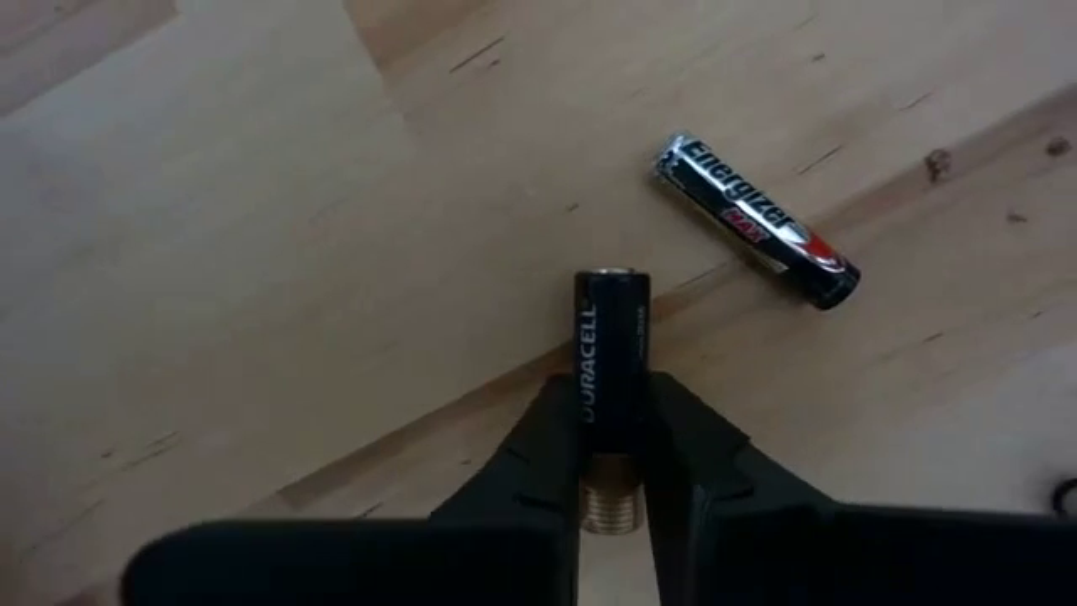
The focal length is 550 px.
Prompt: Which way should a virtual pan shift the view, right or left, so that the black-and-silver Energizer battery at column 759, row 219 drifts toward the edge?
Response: left

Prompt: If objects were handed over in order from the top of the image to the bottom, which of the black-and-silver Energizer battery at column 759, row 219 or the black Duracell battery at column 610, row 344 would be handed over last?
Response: the black Duracell battery

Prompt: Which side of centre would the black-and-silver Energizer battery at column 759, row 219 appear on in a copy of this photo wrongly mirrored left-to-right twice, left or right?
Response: right

